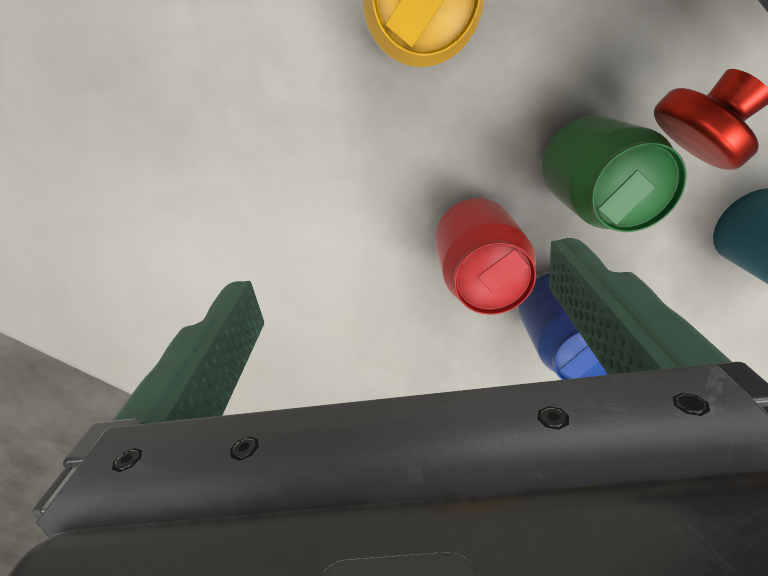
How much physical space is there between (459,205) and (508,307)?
7.2 cm

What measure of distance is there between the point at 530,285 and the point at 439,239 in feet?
0.203

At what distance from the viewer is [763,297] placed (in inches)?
12.50

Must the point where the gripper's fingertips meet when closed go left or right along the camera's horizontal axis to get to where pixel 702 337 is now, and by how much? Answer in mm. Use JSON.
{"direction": "right", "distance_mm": 66}

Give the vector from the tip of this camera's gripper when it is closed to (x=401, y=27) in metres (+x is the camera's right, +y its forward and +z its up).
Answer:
(0.001, 0.012, 0.105)

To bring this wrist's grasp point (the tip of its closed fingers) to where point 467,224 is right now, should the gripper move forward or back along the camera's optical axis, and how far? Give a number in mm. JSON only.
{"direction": "forward", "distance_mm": 75}

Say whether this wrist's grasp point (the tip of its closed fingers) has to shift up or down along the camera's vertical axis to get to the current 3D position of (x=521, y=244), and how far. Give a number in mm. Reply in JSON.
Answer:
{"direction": "up", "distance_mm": 21}

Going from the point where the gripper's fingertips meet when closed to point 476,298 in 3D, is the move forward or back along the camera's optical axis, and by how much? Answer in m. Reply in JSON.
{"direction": "forward", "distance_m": 0.074}

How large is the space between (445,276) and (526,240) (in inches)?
1.86

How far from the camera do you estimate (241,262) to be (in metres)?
0.308

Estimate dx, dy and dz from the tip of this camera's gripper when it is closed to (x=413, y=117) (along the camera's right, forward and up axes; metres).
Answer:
(0.012, 0.097, 0.101)

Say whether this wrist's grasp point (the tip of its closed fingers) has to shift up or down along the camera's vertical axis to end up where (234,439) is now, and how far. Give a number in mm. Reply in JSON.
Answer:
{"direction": "down", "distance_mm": 28}

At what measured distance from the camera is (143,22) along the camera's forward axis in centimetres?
23.8

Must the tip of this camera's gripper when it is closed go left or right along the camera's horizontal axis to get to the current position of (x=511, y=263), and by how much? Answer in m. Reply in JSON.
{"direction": "right", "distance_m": 0.061}

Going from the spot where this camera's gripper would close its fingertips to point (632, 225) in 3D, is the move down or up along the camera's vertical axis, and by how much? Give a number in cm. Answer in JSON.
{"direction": "up", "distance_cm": 3.0}

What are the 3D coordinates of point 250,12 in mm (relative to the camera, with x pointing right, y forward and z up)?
(-73, 236, 151)

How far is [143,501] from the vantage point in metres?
0.066

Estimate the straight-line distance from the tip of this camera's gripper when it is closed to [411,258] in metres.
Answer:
0.143

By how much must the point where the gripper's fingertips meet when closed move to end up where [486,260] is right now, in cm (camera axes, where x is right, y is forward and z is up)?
(4.8, 6.3, 1.3)

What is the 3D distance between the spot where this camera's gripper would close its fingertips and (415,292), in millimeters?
155
